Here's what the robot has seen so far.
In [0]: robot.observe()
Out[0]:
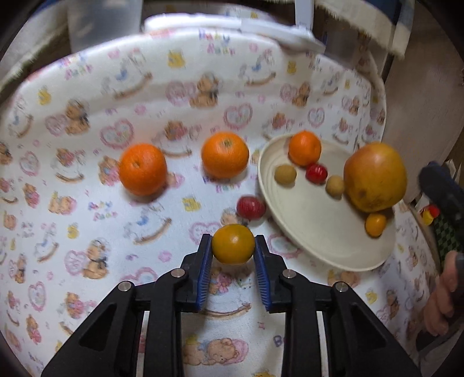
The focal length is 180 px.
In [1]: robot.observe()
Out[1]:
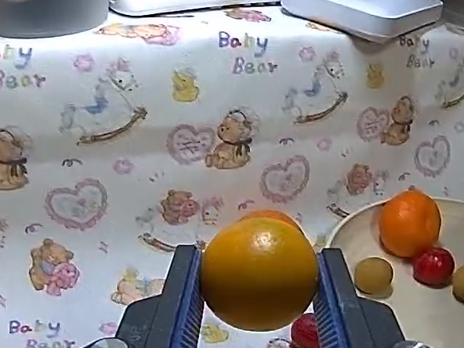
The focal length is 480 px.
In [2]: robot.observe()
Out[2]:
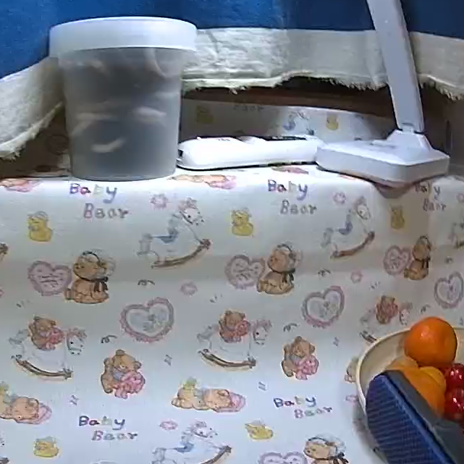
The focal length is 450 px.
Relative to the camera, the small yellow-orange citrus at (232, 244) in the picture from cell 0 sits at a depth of 10.3 centimeters.
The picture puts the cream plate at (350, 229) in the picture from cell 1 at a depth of 31.9 centimeters.
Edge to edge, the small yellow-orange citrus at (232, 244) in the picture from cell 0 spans 2.7 centimeters.
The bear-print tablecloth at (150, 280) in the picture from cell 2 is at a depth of 29.4 centimeters.
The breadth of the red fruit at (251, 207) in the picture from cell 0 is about 2.6 centimeters.
